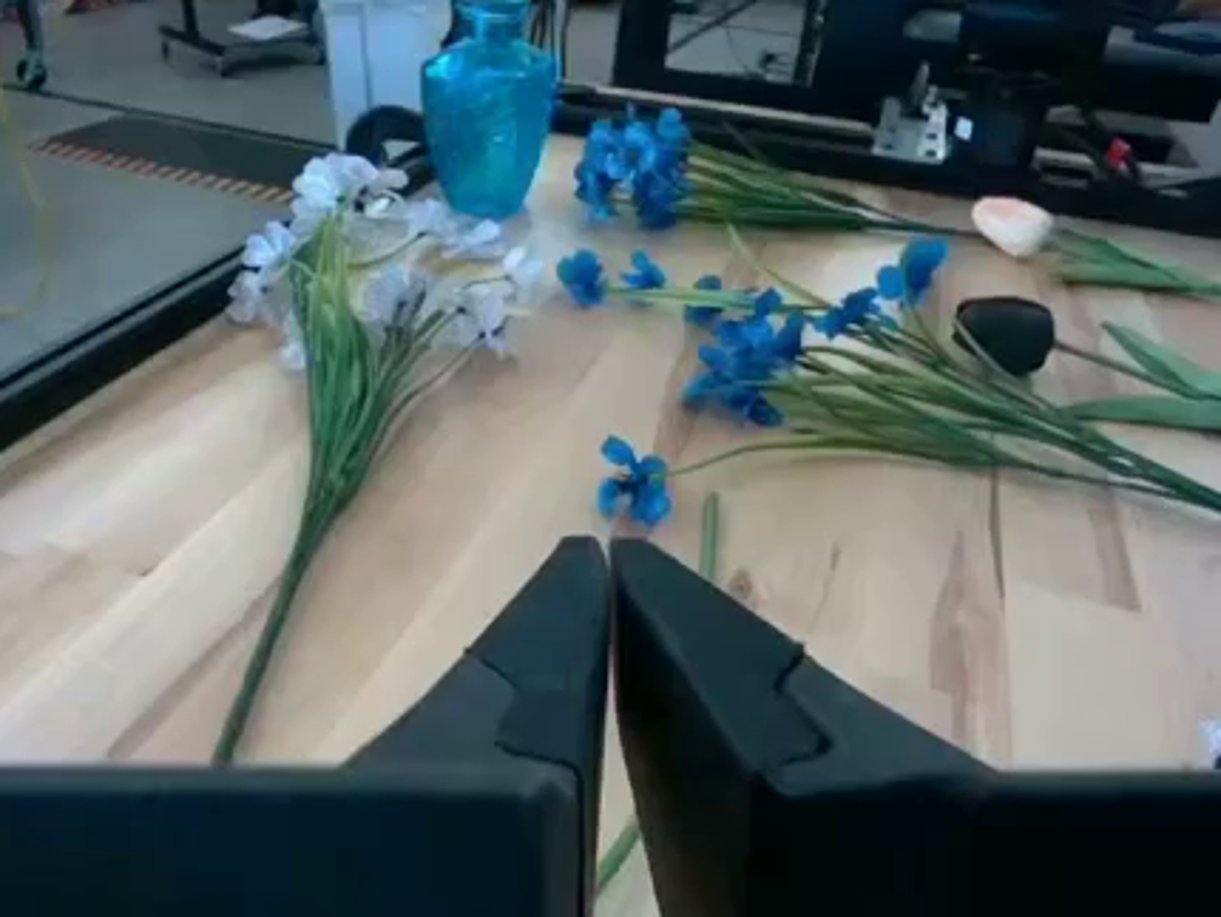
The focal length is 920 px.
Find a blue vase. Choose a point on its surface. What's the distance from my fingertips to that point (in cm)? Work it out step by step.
Where the fingertips would meet: pixel (610, 575), depth ~ 11.0 cm
Blue vase: pixel (489, 78), depth ~ 53.8 cm
Ahead = object depth - fingertip depth = 53.8 - 11.0 = 42.8 cm
Right of the fingertips ~ -3.1 cm
Down from the fingertips ~ -21.6 cm
Straight-line distance = sqrt(ahead**2 + right**2 + down**2) = sqrt(42.8**2 + (-3.1)**2 + (-21.6)**2) = 48.0 cm
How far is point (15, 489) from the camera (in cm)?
33.0
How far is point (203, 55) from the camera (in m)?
4.63
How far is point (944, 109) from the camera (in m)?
0.75
